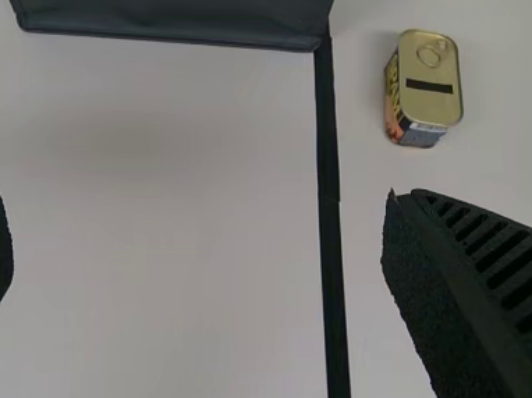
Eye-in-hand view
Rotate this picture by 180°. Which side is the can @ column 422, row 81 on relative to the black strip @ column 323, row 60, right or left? Left.
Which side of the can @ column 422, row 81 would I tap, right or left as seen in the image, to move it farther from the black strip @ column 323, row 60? Left.
